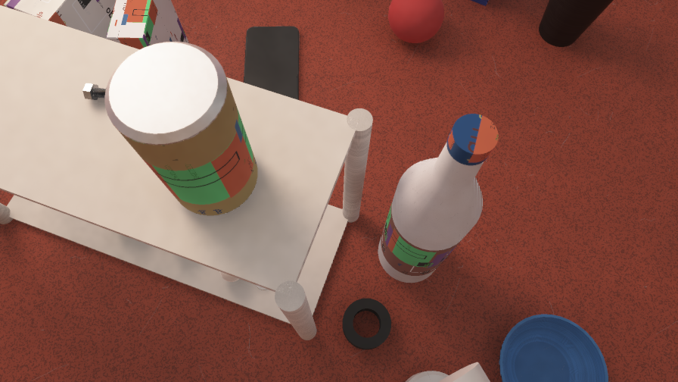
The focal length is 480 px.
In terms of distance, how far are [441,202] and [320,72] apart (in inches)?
14.90

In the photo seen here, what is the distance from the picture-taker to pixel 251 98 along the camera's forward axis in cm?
39.7

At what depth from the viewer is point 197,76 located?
259 millimetres

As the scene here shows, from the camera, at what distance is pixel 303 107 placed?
15.51 inches

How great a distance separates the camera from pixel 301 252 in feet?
1.14

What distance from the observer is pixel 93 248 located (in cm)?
58.0

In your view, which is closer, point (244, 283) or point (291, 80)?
point (244, 283)

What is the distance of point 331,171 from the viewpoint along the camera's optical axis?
14.66 inches

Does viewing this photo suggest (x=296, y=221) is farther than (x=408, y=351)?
No

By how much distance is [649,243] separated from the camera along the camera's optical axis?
0.60 m

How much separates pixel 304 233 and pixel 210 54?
0.14m

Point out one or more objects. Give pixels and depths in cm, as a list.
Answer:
- can (184,125): 24.8 cm
- bottle (436,202): 37.6 cm
- phone (273,59): 68.6 cm

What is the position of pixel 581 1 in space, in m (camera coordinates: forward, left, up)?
(0.617, -0.314, 0.244)

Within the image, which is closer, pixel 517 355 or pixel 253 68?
pixel 517 355

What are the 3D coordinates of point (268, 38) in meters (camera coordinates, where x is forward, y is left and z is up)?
(0.700, 0.104, 0.224)

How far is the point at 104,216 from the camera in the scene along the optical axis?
35.7 centimetres

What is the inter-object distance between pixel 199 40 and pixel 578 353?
2.128 feet

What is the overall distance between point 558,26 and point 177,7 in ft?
1.84
